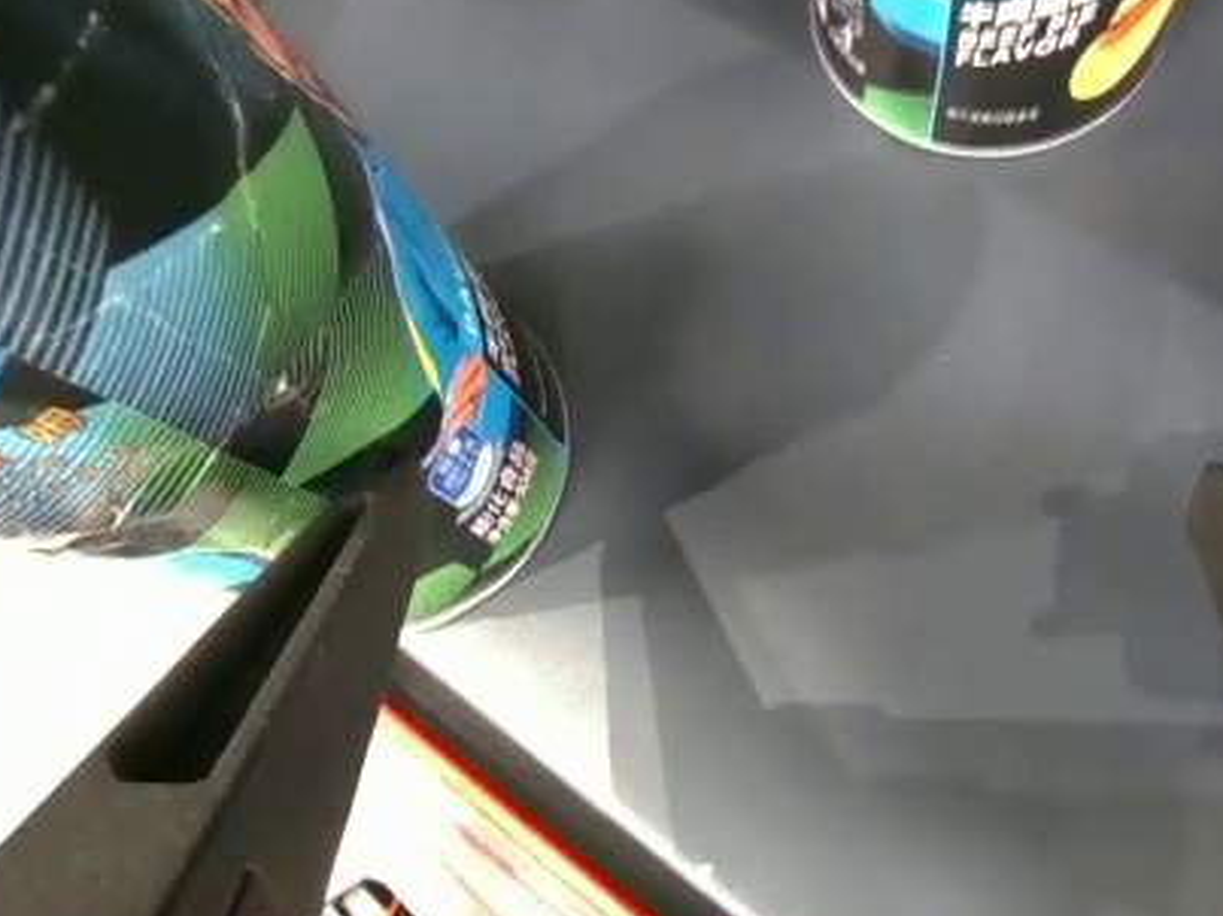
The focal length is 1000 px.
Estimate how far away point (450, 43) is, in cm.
18.9
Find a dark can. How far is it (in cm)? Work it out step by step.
Pixel: (984, 68)
Edge pixels: (826, 69), (1148, 69)
Span in the image = 1148 - 826 = 322 px
Physical span: about 5.3 cm
Depth = focal length * physical span / span in the image = 1000 * 5.3 / 322 = 16.5 cm
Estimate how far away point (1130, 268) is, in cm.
16.3
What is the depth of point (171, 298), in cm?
8.5
